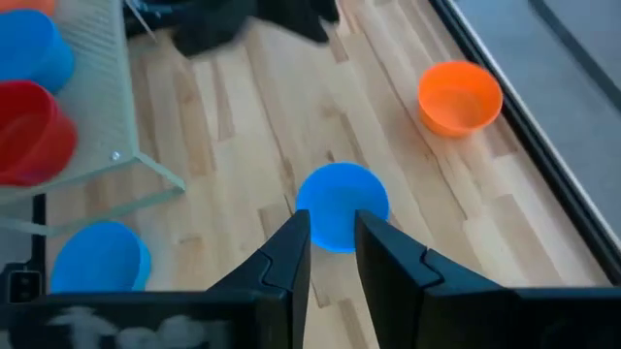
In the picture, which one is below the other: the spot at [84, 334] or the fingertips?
The spot at [84, 334] appears below the fingertips in the picture.
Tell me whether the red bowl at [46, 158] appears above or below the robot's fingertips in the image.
The red bowl at [46, 158] appears above the robot's fingertips in the image.
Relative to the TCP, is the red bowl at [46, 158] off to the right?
No
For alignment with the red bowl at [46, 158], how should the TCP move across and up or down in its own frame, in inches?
It's 11.1 inches left and 1.7 inches down in the gripper's frame.
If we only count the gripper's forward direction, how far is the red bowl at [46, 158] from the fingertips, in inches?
About 8.3 inches, forward only.
